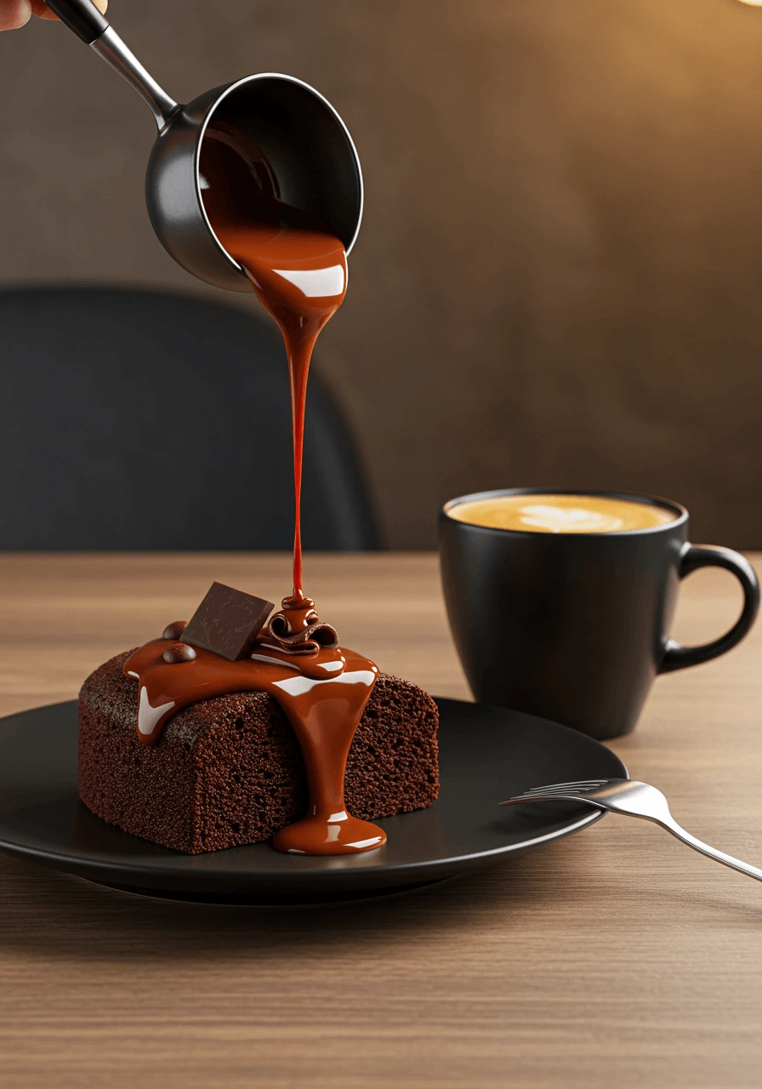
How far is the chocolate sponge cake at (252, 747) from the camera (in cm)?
87.3
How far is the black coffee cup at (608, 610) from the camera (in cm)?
98.5
